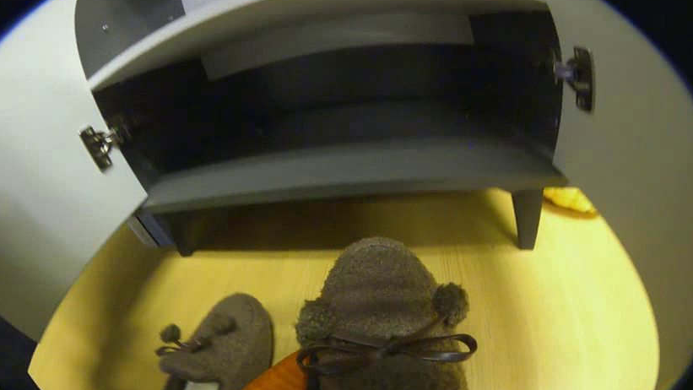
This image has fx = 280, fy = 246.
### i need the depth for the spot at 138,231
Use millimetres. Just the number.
384

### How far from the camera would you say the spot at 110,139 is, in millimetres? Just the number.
214

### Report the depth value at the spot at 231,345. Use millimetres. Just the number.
168

